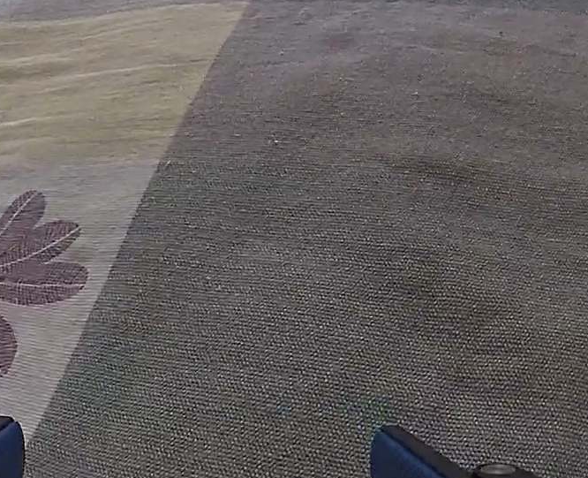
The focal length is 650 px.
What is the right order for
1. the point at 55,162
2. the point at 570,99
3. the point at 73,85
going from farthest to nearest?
the point at 73,85 > the point at 55,162 > the point at 570,99

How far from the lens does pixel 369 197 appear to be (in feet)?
0.799

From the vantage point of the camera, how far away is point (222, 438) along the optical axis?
19.4 centimetres

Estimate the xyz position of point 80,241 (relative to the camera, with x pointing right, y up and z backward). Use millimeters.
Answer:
(-86, -1, -257)

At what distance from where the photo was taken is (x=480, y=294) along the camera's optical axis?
212 mm

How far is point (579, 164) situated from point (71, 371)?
8.08 inches

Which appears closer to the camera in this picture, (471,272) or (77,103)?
(471,272)

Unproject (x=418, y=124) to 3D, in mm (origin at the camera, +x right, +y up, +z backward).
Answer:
(51, 47, -263)

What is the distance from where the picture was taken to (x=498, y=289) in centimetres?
21.2

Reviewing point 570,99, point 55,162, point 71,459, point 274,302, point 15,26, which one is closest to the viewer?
point 71,459

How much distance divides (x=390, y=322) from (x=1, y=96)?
25.7cm

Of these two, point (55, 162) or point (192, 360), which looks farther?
point (55, 162)

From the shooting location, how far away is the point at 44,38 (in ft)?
1.213

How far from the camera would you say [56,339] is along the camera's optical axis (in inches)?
9.03

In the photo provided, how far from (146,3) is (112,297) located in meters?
0.210

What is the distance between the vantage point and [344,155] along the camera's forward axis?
0.259m

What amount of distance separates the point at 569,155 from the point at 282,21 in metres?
0.162

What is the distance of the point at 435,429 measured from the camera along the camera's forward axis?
0.186m

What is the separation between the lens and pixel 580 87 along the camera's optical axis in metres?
0.264

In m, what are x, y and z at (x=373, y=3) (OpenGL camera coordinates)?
(0.043, 0.121, -0.325)

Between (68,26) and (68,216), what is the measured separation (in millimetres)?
164

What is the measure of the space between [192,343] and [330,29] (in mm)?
177

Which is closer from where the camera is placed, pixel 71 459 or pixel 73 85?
pixel 71 459
